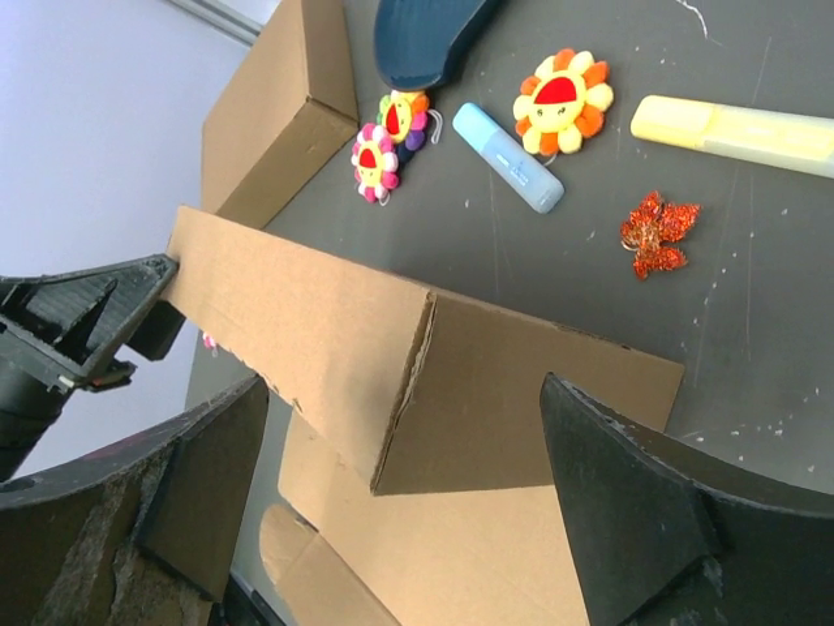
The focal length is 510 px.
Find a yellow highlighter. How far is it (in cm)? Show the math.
Position in the image: (769, 137)
Edges: (731, 156), (739, 107)
Apparent span = √((739 − 731)² + (156 − 107)²) = 50 px
Real span ≈ 2.3 cm
Distance = focal length × real span ÷ apparent span = 510 × 2.3 ÷ 50 = 23.5 cm
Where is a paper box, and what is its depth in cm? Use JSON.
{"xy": [473, 557], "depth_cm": 33.5}
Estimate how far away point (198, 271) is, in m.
0.285
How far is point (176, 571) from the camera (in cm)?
9.2
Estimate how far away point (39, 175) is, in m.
0.665
